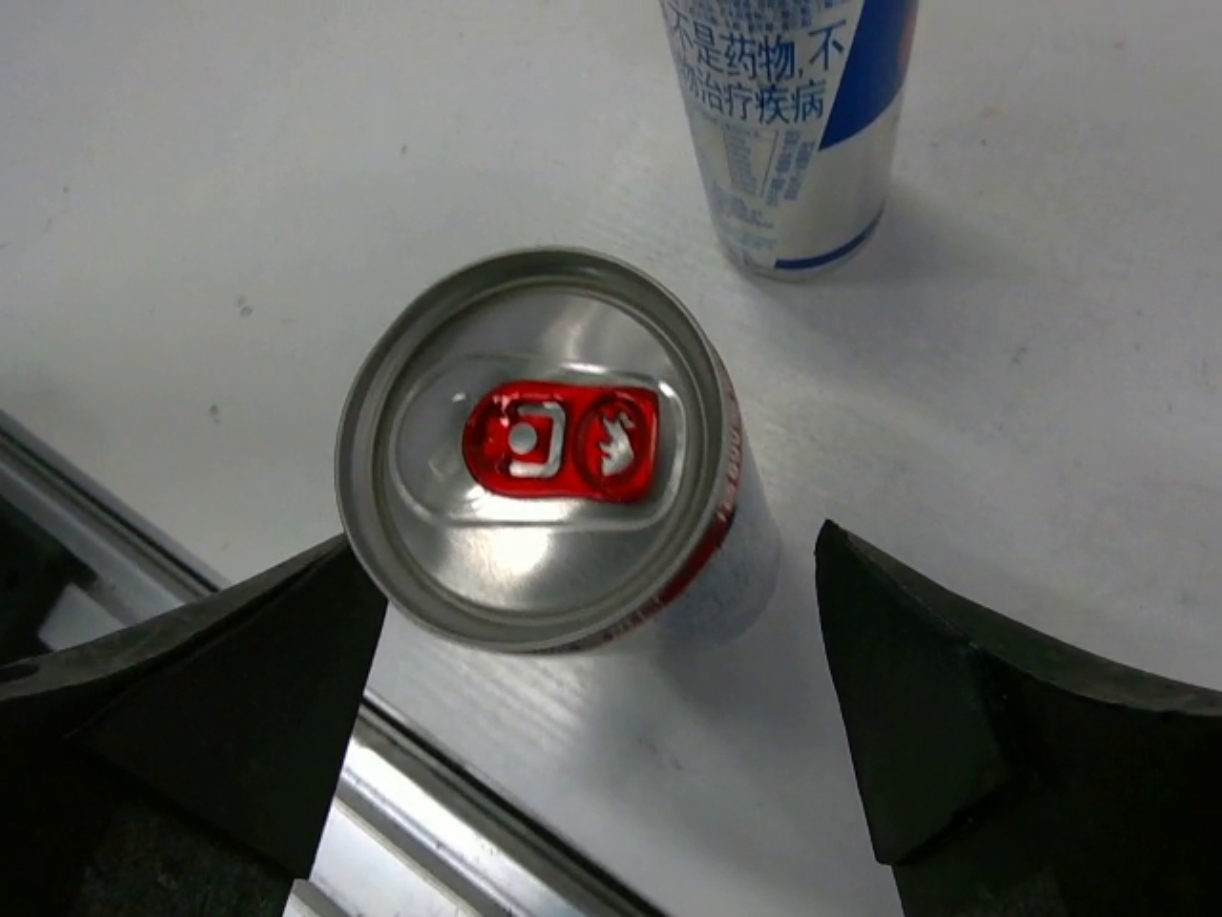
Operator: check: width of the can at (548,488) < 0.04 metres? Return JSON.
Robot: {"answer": false}
